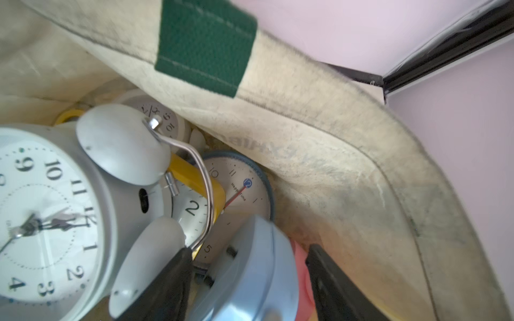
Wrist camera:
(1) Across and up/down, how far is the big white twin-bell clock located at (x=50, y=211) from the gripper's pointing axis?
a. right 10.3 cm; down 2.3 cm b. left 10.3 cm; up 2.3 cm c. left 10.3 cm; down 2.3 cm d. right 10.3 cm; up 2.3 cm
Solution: b. left 10.3 cm; up 2.3 cm
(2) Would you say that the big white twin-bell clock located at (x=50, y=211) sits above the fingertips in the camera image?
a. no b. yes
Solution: b. yes
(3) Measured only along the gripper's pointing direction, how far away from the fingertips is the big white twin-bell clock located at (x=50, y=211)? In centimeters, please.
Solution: 0.6 cm
